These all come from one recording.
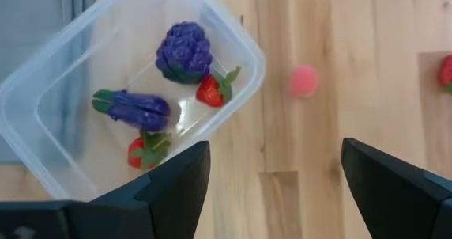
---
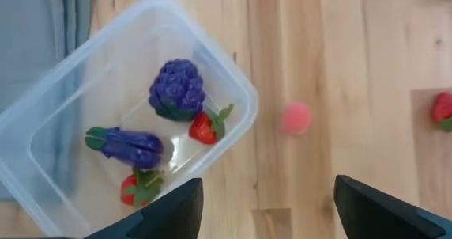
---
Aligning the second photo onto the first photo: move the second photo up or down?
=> Up.
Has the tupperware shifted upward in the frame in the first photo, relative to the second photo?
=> Yes.
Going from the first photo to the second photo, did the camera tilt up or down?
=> Up.
